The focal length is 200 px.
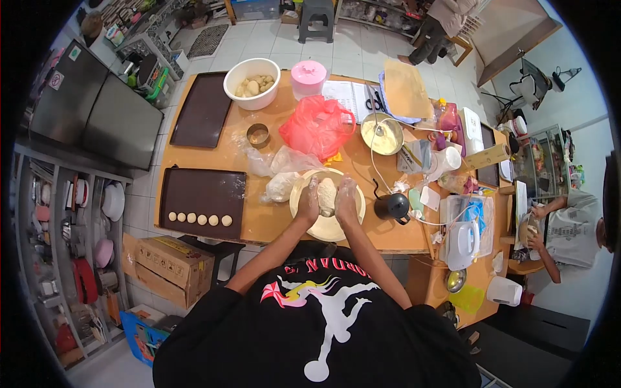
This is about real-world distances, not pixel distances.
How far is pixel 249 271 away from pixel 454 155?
77.2cm

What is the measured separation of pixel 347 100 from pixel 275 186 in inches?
17.78

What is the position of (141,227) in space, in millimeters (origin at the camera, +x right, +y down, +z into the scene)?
(-1525, 230, 1241)

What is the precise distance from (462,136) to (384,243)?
63.4cm

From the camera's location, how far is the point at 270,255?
0.415 meters

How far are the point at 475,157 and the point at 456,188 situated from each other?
0.172m

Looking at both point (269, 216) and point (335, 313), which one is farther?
point (269, 216)

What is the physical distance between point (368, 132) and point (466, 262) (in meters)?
0.620

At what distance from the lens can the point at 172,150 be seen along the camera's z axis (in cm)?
65.6

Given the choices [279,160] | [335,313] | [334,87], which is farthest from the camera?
[334,87]

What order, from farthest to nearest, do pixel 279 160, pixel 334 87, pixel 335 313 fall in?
pixel 334 87 → pixel 279 160 → pixel 335 313

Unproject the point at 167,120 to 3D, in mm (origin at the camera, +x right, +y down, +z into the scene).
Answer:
(-1374, -755, 1361)

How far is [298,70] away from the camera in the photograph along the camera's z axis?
57.2 centimetres

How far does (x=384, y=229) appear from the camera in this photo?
27.82 inches

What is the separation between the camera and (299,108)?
60.7cm

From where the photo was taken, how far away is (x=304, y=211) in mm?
454

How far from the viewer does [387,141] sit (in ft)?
2.266

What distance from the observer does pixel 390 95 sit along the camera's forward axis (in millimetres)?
694

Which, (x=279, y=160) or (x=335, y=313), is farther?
(x=279, y=160)

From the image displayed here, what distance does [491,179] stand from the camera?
0.781 metres

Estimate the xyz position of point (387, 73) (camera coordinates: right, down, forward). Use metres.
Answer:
(0.316, -0.557, 0.698)

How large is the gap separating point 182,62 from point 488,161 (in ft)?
8.201
